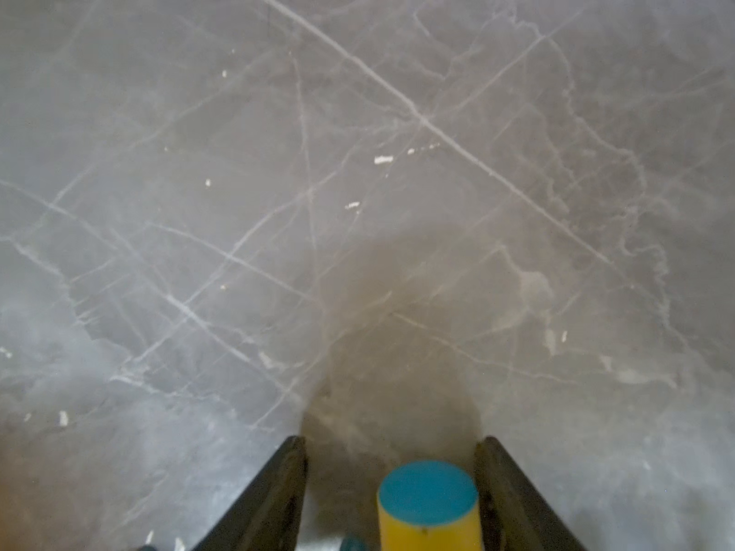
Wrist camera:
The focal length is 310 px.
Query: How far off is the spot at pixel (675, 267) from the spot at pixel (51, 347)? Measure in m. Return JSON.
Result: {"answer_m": 0.207}
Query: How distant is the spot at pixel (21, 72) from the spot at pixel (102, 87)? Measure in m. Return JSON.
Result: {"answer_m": 0.027}
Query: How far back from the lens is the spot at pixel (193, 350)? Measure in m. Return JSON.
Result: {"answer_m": 0.104}
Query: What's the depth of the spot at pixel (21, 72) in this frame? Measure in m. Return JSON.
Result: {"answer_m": 0.112}
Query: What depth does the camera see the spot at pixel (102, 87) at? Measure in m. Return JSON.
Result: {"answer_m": 0.110}
